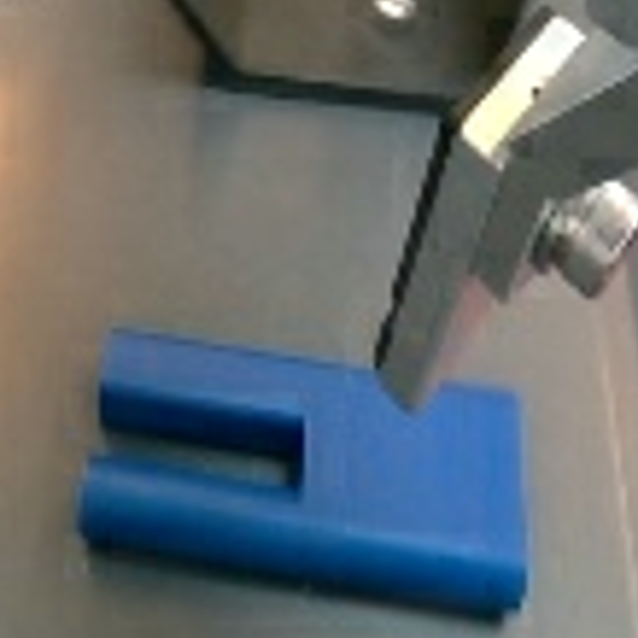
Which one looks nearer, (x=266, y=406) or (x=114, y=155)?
(x=266, y=406)

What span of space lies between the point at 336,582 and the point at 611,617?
0.206 ft

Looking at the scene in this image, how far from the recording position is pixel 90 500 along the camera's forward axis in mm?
203

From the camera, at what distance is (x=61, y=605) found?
0.205 m

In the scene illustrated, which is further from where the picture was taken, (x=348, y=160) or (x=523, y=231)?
(x=348, y=160)

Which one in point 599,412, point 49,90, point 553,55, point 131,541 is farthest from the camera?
point 49,90

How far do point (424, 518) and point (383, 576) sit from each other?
0.044 feet

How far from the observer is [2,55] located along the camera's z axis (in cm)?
27.4

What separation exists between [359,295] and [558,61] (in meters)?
0.148

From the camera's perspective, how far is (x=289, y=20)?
0.287 m

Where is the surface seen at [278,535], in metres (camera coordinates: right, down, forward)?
(-0.009, 0.036, 0.206)

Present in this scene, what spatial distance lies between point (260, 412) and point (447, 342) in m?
0.096

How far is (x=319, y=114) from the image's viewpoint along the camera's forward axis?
0.920ft

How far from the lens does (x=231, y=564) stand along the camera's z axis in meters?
0.209

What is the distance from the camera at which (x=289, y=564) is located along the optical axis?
20.8 centimetres

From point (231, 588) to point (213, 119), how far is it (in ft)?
0.363

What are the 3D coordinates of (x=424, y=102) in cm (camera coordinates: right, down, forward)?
(3.0, -4.8, 28.2)

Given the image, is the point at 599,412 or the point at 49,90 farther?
the point at 49,90

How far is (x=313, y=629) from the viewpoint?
21.3 centimetres

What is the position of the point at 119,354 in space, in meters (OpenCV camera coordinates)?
(-0.048, 0.006, 0.218)

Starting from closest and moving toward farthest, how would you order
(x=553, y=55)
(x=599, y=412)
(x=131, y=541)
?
1. (x=553, y=55)
2. (x=131, y=541)
3. (x=599, y=412)

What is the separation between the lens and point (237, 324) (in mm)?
245
